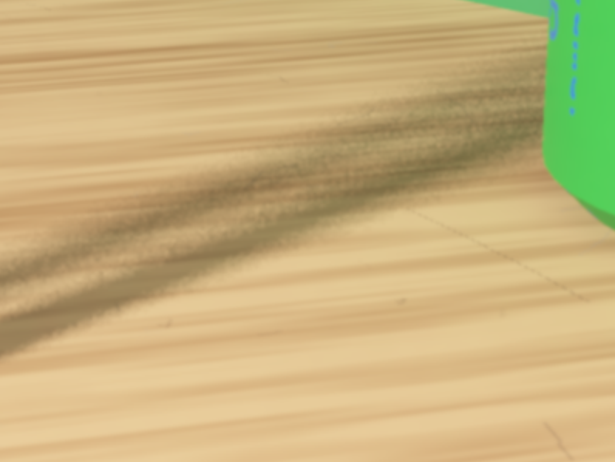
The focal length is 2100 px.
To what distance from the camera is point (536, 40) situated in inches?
17.12

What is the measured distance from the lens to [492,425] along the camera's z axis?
0.884 feet

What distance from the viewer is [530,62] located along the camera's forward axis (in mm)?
420

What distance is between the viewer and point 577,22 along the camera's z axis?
0.32 meters

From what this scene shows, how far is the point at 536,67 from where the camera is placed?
16.43 inches

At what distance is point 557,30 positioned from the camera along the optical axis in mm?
332
